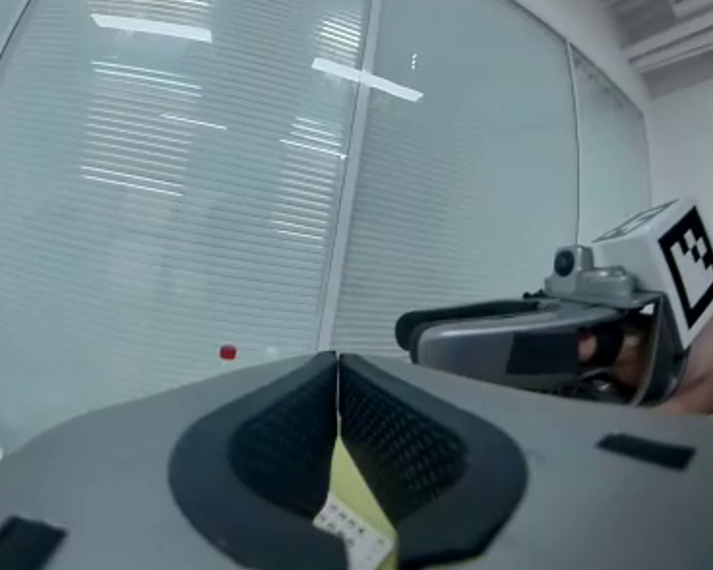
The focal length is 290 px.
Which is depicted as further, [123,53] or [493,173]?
[493,173]

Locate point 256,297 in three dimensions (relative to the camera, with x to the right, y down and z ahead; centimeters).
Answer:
(-25.6, 3.9, 74.3)

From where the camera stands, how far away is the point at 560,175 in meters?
1.069

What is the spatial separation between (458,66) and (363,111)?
44.2 cm

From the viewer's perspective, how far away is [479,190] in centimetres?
91.7

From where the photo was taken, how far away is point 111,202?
56.4 centimetres

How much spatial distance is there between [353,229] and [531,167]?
785mm

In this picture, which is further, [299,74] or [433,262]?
[433,262]

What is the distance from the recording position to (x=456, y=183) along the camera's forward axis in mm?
879

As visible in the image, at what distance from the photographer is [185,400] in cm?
7.3

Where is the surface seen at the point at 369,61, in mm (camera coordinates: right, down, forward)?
(49, -663, 709)

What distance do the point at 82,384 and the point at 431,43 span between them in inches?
59.37

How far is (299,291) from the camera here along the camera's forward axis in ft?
2.556

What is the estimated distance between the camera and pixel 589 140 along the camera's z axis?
3.740ft

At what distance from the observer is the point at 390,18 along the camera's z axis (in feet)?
2.305

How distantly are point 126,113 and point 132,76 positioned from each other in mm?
107
